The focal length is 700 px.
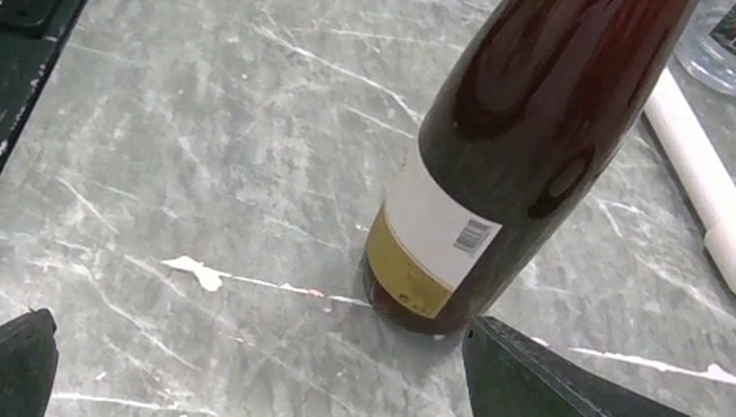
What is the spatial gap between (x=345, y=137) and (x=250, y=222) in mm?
92

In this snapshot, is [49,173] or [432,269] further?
[49,173]

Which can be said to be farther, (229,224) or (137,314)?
(229,224)

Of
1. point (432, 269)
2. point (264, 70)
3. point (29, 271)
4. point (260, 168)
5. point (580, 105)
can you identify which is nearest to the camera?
point (580, 105)

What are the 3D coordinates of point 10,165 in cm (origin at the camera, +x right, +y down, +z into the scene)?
(-20.4, -2.5, 37.8)

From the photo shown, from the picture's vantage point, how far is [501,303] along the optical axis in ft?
1.321

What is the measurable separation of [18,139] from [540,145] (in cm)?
29.6

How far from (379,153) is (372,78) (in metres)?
0.066

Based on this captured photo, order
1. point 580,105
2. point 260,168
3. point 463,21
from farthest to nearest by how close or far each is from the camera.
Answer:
point 463,21, point 260,168, point 580,105

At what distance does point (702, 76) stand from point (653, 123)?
0.283 ft

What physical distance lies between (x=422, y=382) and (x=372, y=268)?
0.066m

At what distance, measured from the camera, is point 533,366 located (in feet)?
0.371

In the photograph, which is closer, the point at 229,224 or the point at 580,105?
the point at 580,105

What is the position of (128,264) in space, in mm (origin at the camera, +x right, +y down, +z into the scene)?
(-128, 30, 360)

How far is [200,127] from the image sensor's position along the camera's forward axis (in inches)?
16.74

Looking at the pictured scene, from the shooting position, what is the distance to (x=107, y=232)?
368 mm

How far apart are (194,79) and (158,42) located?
4.0cm

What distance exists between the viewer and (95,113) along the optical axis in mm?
413

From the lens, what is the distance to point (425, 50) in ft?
1.683

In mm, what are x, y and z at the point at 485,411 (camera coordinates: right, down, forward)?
(22, 39, 137)

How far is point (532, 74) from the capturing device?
24.6 centimetres

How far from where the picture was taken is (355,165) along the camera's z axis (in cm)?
43.6

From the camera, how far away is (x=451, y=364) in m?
0.373
